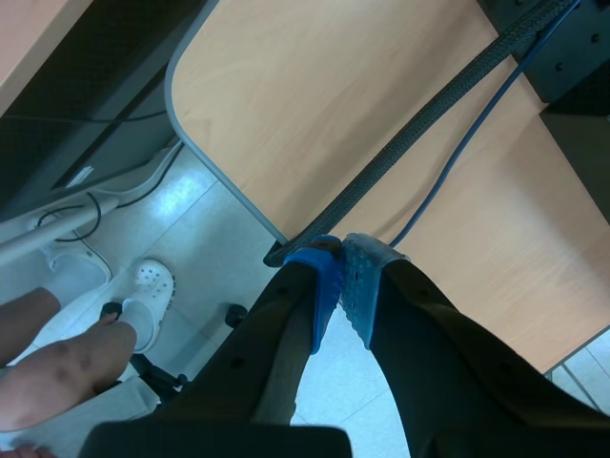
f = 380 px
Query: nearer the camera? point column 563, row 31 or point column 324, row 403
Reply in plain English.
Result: In this photo, of point column 563, row 31 and point column 324, row 403, the one closer to the camera is point column 563, row 31.
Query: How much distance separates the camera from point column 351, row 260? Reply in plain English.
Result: Relative to the camera, point column 351, row 260 sits at a depth of 124 millimeters.
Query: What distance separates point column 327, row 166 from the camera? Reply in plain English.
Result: Point column 327, row 166 appears at a camera distance of 319 millimeters.
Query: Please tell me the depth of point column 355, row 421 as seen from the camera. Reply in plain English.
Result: In this image, the depth of point column 355, row 421 is roughly 1330 millimeters.
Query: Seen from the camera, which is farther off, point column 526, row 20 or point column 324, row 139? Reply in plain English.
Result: Between point column 324, row 139 and point column 526, row 20, the one that lies farther from the camera is point column 324, row 139.
